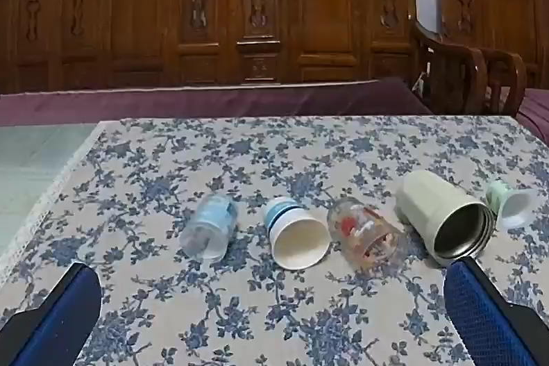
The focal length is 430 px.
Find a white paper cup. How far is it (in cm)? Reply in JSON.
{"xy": [296, 234], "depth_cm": 49.3}
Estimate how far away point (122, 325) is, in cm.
41.1
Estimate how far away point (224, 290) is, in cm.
47.0
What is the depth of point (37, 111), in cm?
131.8
